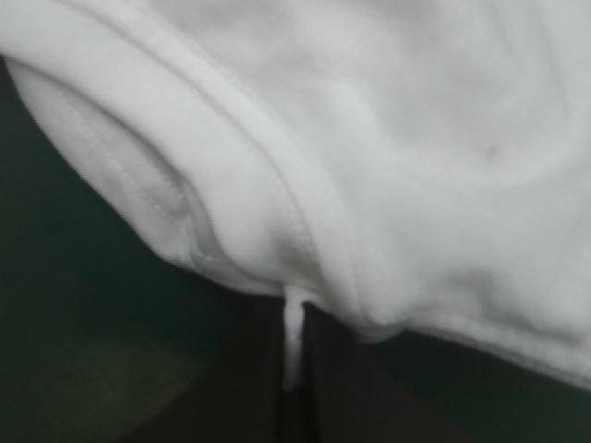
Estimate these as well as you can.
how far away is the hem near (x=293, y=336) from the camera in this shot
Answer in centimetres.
10.3 centimetres

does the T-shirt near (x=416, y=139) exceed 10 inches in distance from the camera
no

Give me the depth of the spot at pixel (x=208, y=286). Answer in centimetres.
11.3 centimetres

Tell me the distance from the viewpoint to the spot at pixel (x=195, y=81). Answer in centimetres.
10.6 centimetres

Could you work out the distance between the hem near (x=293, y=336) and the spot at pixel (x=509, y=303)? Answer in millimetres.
57 millimetres

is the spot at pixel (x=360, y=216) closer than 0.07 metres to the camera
no

